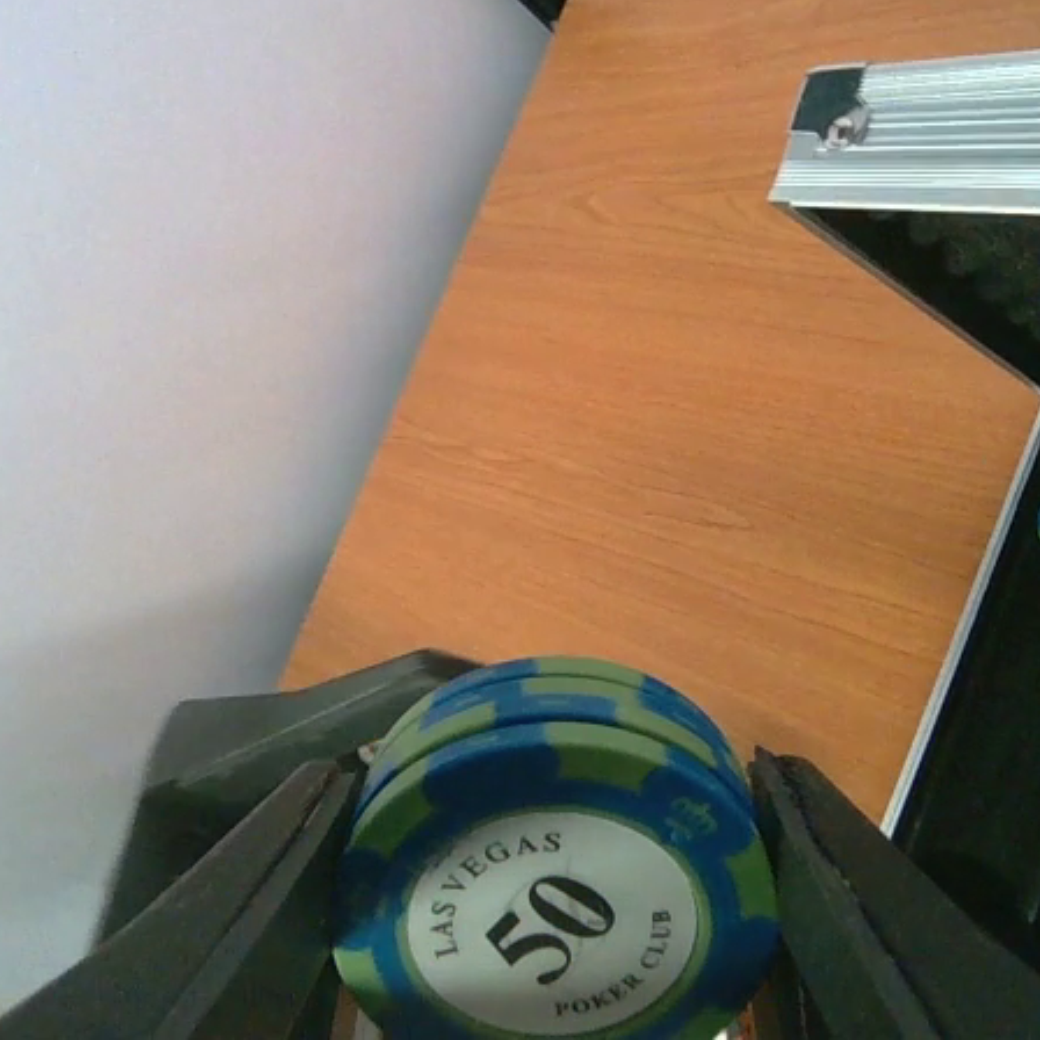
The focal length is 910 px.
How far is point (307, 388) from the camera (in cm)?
69.5
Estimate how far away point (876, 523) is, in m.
0.413
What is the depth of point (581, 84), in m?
0.655
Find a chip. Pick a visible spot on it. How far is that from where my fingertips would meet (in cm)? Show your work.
Where the fingertips would meet: at (552, 803), depth ≈ 9.5 cm
Chip: at (553, 878), depth ≈ 7.7 cm
Ahead = object depth − fingertip depth = 7.7 − 9.5 = -1.8 cm
Right of the fingertips ≈ 0.0 cm
Down from the fingertips ≈ 0.0 cm
Total distance = √(ahead² + right² + down²) = √((-1.8)² + 0.0² + 0.0²) = 1.8 cm
